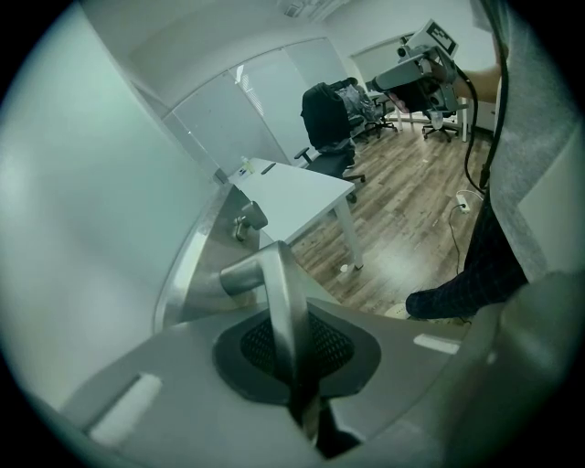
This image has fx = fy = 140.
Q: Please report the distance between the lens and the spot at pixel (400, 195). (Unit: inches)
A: approximately 42.6 inches
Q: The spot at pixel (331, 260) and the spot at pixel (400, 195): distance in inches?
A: approximately 35.8 inches
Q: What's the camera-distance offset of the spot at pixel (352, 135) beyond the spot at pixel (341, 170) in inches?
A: approximately 35.3 inches
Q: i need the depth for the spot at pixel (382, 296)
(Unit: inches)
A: approximately 29.0 inches
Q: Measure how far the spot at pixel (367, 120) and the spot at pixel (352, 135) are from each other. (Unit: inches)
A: approximately 15.2 inches
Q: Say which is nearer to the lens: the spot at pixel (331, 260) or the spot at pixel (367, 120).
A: the spot at pixel (331, 260)
